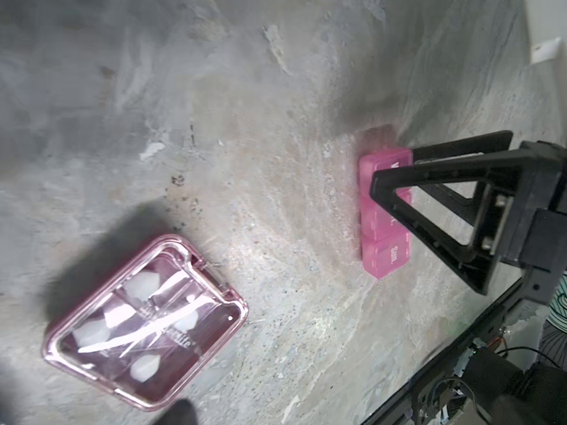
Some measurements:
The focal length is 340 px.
Give me the difference in range between the spot at x=146, y=367 and the spot at x=548, y=179, the first being farther. Roughly is fine. Reply in plain English.

The difference in camera distance, the spot at x=146, y=367 minus the spot at x=548, y=179, is 2 in.

Is the spot at x=0, y=104 farther from the camera than the spot at x=211, y=133? Yes or no?

No

Which has more distance from the camera: the spot at x=328, y=75 or the spot at x=81, y=133? Reply in plain English.

Between the spot at x=81, y=133 and the spot at x=328, y=75, the greater distance from the camera belongs to the spot at x=328, y=75.

the depth at the square box at pixel x=146, y=324? Roughly is fine. Reply in plain English.

The square box at pixel x=146, y=324 has a depth from the camera of 7 in.

What's the as-the-crow-flies distance from the spot at x=548, y=179 to the square box at pixel x=146, y=324? Roughly is fine. Reply in plain English.

The 3D distance between the spot at x=548, y=179 and the square box at pixel x=146, y=324 comes to 8 in.

What's the distance from my viewpoint to the spot at x=501, y=245? Roughly is fine. Reply in plain English.

Seen from the camera, the spot at x=501, y=245 lies at a depth of 6 in.

